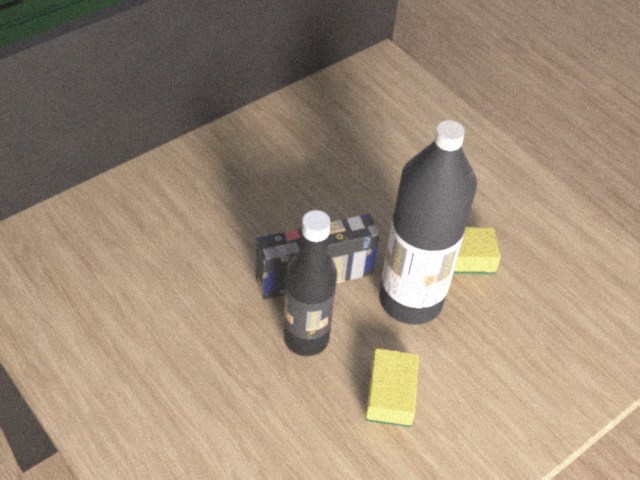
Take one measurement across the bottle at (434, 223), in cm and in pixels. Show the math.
Physical span ≈ 8.4 cm
Edge pixels: (394, 212), (463, 232)
Apparent span = √((463 - 394)² + (232 - 212)²) = 72 px
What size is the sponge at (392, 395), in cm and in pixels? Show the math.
Physical span ≈ 9.0 cm
Edge pixels: (389, 424), (397, 351)
Apparent span = √((397 - 389)² + (424 - 351)²) = 73 px
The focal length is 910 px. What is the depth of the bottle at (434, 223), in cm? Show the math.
Depth = focal length · physical span / apparent span = 910 · 8.4 / 72 = 106.2 cm
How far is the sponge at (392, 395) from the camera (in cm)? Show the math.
Depth = focal length · physical span / apparent span = 910 · 9.0 / 73 = 112.2 cm
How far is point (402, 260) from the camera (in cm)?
110.3
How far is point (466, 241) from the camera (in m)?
1.24
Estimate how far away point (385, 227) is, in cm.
129.5
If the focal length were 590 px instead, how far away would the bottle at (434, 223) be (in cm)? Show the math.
Depth = focal length · physical span / apparent span = 590 · 8.4 / 72 = 68.8 cm
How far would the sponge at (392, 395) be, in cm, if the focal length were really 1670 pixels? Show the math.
Depth = focal length · physical span / apparent span = 1670 · 9.0 / 73 = 205.9 cm
